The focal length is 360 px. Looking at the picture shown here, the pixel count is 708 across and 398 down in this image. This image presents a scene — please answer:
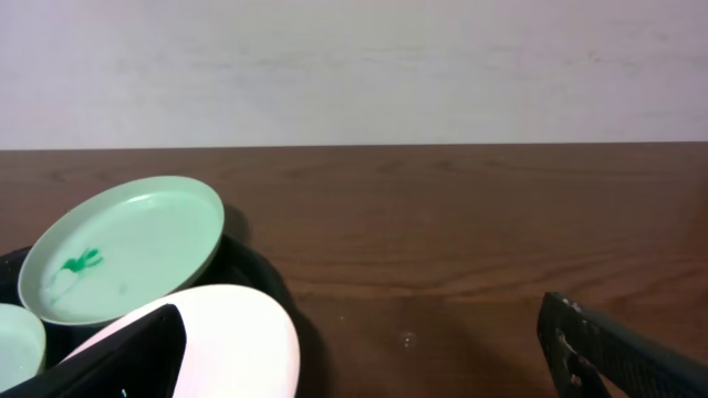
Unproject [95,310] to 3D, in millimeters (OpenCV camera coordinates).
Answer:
(-221, 98, 308)

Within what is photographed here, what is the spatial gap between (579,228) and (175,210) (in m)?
0.450

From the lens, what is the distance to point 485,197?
1.501 ft

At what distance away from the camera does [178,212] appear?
1.307 feet

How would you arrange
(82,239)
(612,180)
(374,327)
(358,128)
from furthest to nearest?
1. (358,128)
2. (612,180)
3. (82,239)
4. (374,327)

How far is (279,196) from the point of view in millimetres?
480

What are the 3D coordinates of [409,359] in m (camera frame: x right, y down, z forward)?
(0.045, 0.123, 0.271)

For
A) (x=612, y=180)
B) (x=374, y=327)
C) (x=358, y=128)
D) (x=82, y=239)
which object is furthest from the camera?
(x=358, y=128)

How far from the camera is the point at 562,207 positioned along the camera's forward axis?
1.414 ft

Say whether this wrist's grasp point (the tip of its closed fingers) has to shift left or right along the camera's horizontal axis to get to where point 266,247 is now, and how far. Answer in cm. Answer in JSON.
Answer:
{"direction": "left", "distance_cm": 9.2}

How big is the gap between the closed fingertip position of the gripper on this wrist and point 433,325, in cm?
22.4

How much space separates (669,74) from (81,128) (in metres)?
0.937

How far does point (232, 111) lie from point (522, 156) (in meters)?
0.465

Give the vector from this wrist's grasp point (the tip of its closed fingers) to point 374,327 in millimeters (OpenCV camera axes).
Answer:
(20, 73, 203)

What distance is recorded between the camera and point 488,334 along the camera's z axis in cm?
28.6

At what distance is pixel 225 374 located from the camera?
248 millimetres

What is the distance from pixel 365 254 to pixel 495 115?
0.337 meters

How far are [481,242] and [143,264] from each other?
344 mm

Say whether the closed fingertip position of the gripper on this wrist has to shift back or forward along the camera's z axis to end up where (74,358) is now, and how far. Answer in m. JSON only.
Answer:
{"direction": "back", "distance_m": 0.027}

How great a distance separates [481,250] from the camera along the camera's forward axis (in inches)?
14.60

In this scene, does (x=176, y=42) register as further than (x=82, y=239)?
Yes

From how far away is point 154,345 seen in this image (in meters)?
0.083

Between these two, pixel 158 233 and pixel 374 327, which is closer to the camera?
pixel 374 327

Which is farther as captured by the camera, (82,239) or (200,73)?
(200,73)

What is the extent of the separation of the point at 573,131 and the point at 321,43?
0.416 m

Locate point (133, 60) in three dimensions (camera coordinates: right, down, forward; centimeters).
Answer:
(-33.6, -21.2, 55.0)

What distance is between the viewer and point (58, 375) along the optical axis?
2.43 inches
